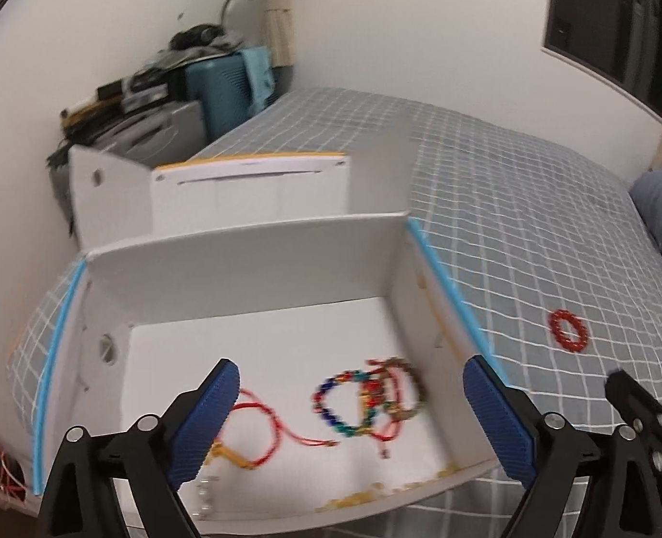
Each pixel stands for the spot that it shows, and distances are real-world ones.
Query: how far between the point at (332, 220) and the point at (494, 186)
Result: 57.7 centimeters
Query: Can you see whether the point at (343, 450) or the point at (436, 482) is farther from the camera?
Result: the point at (343, 450)
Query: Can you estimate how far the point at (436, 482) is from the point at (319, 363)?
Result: 16.2 centimeters
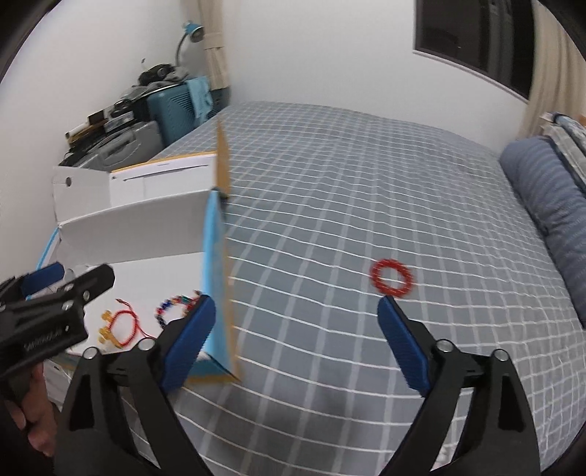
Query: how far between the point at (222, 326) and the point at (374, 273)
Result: 24.1 centimeters
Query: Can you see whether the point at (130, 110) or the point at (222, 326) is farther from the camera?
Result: the point at (130, 110)
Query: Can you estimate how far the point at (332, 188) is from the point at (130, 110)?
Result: 92.2 centimeters
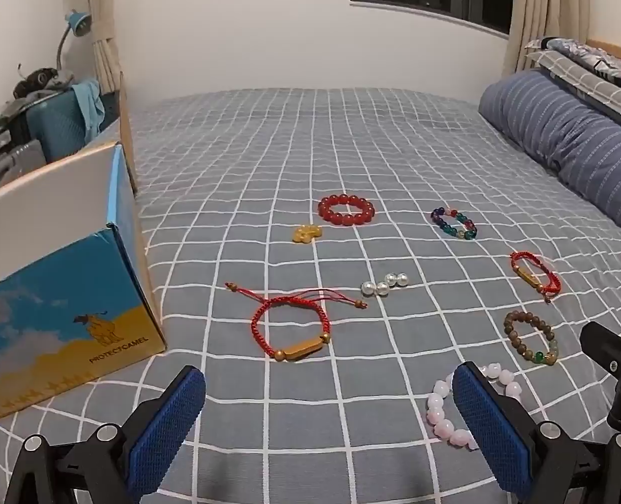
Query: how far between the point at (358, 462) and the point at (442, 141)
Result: 81.0 centimeters
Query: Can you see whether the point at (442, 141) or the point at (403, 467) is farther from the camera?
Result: the point at (442, 141)
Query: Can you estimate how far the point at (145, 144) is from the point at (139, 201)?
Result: 44.3 centimeters
